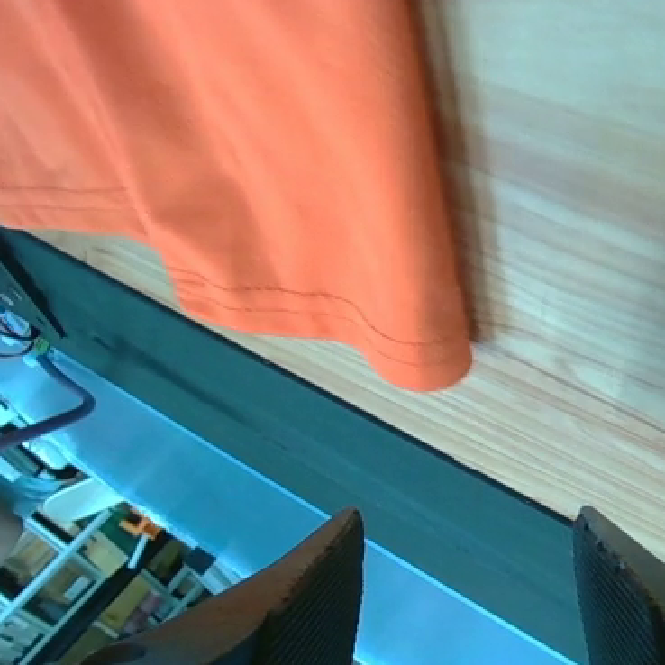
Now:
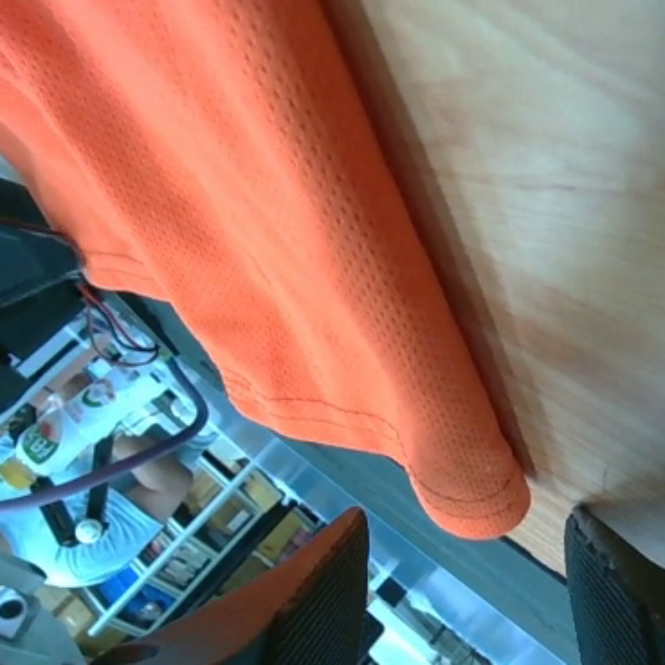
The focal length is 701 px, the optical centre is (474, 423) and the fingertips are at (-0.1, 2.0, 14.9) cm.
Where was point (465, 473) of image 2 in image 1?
[430, 310]
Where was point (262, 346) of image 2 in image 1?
[225, 234]
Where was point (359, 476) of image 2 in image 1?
[269, 429]
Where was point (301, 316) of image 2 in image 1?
[274, 192]
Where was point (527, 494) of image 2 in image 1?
[468, 358]
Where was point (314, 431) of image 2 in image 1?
[267, 323]
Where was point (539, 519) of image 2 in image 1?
[470, 400]
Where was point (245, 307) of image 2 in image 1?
[210, 195]
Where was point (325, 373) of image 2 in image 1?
[286, 256]
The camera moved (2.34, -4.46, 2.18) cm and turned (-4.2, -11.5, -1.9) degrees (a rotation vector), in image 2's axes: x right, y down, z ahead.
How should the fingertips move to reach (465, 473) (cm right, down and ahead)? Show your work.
Same point in image 1: (430, 310)
Lens distortion: small
Without the rotation = (430, 310) rotated by (4.2, 11.5, 1.9) degrees = (577, 256)
Parallax in y = 256 - 473 = -217 px
Pixels from centre = 256 - 423 = -167 px
Depth = (focal length * move down - pixels from centre * move ahead) / parallax = (701 * (-4.46) - (-167) * 2.18) / (-217) = (-3126.46 - (-364.06)) / (-217) = -2762.4 / (-217) = 12.7 cm
Right of the camera = (x - centre x) * depth / focal length = (465 - 474) * 12.7 / 701 = -0.2 cm
Down from the camera = (y - centre y) * depth / focal length = (473 - 423) * 12.7 / 701 = 0.9 cm
Offset = (right, down, depth) - fingertips = (-0.2, 0.9, 12.7) - (-0.1, 2.0, 14.9) = (-0.1, -1.1, -2.2) cm
Between the fingers? no
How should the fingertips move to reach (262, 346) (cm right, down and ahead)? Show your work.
Same point in image 1: (225, 234)
Lens distortion: small
Without the rotation = (225, 234) rotated by (4.2, 11.5, 1.9) degrees = (378, 182)
Parallax in y = 182 - 346 = -164 px
Pixels from centre = 182 - 423 = -241 px
Depth = (focal length * move down - pixels from centre * move ahead) / parallax = (701 * (-4.46) - (-241) * 2.18) / (-164) = (-3126.46 - (-525.38)) / (-164) = -2601.08 / (-164) = 15.9 cm
Right of the camera = (x - centre x) * depth / focal length = (262 - 474) * 15.9 / 701 = -4.8 cm
Down from the camera = (y - centre y) * depth / focal length = (346 - 423) * 15.9 / 701 = -1.7 cm
Offset = (right, down, depth) - fingertips = (-4.8, -1.7, 15.9) - (-0.1, 2.0, 14.9) = (-4.7, -3.7, 1.0) cm
Between the fingers? no
